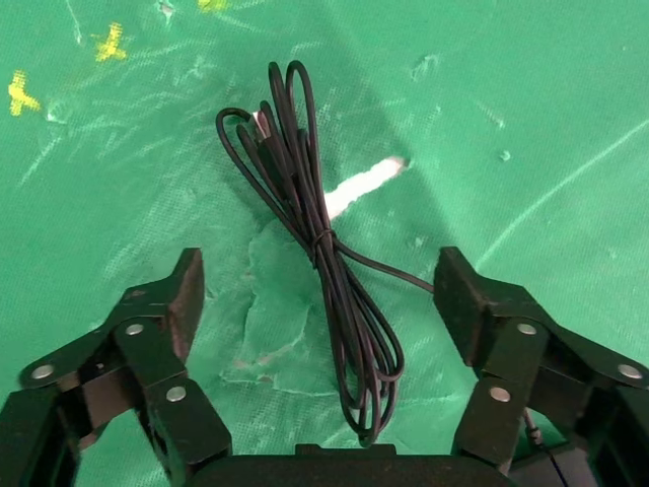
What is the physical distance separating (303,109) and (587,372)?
0.401 feet

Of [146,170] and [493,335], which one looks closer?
[493,335]

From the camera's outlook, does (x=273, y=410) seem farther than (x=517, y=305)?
Yes

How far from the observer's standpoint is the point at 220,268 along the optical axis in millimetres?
159

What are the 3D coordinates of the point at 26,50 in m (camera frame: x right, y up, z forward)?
(-0.109, 0.071, 0.154)

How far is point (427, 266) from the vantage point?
169 mm

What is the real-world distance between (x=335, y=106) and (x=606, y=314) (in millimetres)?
132

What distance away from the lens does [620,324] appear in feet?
0.583

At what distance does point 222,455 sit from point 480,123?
0.153 metres

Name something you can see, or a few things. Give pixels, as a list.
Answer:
- thin black cord (317, 238)

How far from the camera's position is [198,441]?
0.074 m

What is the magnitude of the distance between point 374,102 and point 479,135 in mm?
43

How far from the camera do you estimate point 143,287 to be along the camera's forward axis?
0.402ft

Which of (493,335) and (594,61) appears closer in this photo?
(493,335)

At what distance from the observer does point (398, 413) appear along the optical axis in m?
0.163

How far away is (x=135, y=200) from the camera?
15.6 centimetres

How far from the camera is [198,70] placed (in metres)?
0.164

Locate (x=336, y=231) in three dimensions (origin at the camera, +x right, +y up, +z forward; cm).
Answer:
(0.4, 0.4, 16.4)
